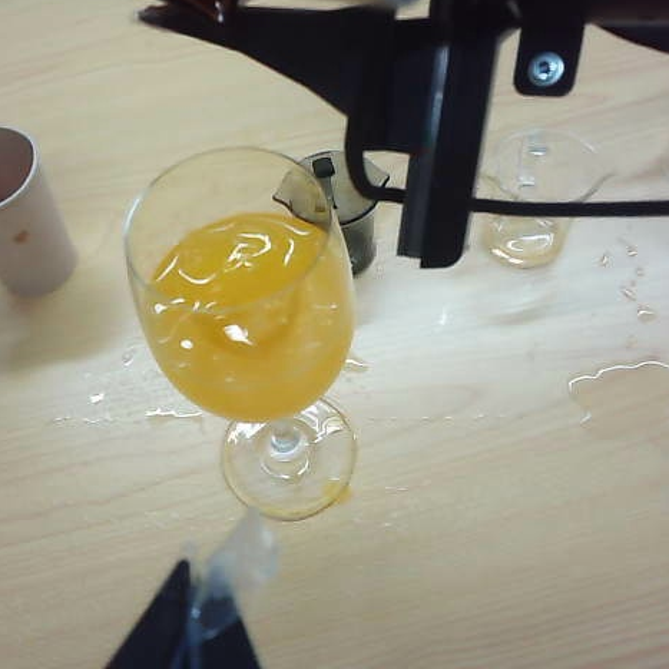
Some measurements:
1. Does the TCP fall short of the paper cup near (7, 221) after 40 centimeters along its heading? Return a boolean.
False
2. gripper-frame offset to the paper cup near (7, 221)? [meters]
Left: 0.139 meters / down: 0.050 meters / forward: 0.294 meters.
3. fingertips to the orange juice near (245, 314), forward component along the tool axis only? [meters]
0.109 meters.
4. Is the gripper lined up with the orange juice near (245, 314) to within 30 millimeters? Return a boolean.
True
